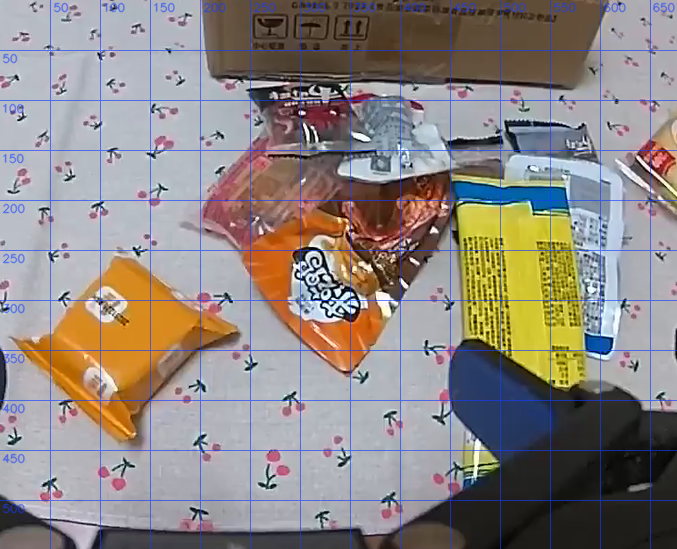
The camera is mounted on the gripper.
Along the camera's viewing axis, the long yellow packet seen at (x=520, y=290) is 33.8cm out.
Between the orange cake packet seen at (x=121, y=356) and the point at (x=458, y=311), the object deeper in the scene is the point at (x=458, y=311).
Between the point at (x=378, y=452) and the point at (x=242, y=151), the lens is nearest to the point at (x=378, y=452).
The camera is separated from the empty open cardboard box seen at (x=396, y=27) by 38.7cm.
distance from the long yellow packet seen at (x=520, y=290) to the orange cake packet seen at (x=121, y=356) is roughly 19.5cm
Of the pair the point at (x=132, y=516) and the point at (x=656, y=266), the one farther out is the point at (x=656, y=266).
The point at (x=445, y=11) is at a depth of 37.8cm.
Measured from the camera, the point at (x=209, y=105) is 40.4cm away.
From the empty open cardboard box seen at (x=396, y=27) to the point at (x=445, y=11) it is 3.2cm.
